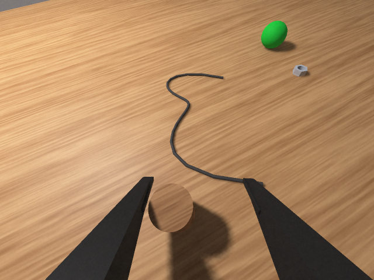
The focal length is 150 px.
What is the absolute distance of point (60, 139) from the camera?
0.653 feet

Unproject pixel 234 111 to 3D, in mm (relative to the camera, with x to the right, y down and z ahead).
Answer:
(64, -39, 203)

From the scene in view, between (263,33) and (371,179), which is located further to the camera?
(263,33)

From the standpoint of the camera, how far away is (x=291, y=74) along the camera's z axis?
23.5 cm

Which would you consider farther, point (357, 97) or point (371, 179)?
point (357, 97)

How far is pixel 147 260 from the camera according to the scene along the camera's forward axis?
0.409 ft

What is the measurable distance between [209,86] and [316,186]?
0.176m

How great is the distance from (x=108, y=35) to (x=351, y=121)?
1.557ft

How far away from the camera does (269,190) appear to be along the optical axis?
146 mm

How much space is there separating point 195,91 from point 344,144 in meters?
0.188

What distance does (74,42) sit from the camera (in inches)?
13.61

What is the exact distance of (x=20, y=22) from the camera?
441 mm

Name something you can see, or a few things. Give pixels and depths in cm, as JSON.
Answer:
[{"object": "nut", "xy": [299, 70], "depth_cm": 22.4}, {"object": "ball", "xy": [274, 34], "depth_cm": 24.6}, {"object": "cylinder", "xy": [171, 209], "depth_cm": 10.5}]

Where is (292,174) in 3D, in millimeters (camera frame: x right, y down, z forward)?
(107, 35, 153)

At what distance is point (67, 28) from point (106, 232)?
1.746ft

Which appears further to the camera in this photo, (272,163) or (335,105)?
(335,105)

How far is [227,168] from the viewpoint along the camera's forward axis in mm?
161

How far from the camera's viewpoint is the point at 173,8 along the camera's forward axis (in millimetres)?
410
